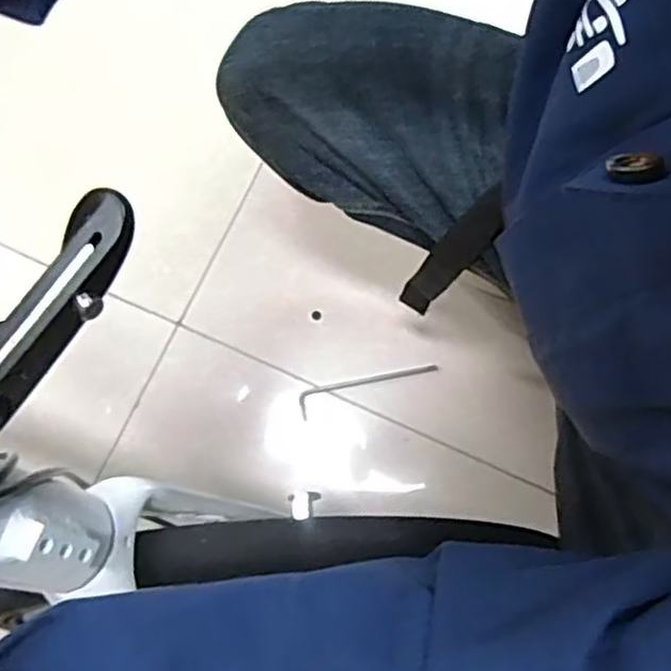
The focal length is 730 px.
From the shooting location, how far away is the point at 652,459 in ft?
0.954

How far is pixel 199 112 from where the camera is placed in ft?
3.148

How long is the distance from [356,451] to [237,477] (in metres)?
0.141

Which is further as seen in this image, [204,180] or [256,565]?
[204,180]

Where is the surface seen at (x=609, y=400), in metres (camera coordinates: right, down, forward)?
(0.114, 0.026, 0.301)

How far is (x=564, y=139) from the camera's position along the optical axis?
29.5 cm

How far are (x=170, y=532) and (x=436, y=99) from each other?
1.194 ft

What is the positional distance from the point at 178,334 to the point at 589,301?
0.675 meters

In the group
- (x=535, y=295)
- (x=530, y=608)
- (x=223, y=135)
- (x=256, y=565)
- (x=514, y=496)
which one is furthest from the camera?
(x=223, y=135)

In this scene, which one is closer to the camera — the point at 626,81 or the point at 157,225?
the point at 626,81

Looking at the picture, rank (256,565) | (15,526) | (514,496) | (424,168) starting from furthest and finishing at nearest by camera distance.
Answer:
(514,496) → (424,168) → (256,565) → (15,526)

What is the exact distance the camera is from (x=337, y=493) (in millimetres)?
853

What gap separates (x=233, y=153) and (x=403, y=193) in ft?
1.352

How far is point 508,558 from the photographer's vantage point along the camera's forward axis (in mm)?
300

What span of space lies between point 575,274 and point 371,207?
0.326 meters

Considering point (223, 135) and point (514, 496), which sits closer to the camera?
point (514, 496)

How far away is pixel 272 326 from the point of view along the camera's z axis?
2.992 feet

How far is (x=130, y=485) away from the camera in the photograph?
433 mm

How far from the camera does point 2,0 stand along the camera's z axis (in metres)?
0.292

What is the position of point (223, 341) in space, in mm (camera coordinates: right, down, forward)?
(-136, 4, 907)

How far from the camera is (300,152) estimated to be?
1.984ft

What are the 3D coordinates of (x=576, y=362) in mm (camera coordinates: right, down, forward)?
(106, 11, 318)

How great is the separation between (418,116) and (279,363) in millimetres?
418
